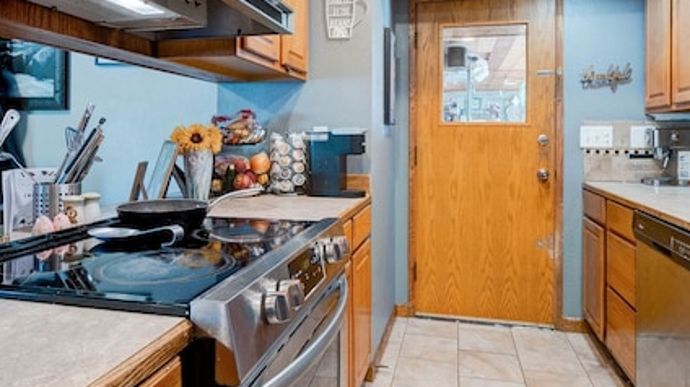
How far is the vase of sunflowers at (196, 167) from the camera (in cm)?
185.0
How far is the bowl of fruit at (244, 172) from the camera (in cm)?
211.9
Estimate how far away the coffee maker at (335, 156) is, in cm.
208.0
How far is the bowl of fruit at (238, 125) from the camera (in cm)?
215.0
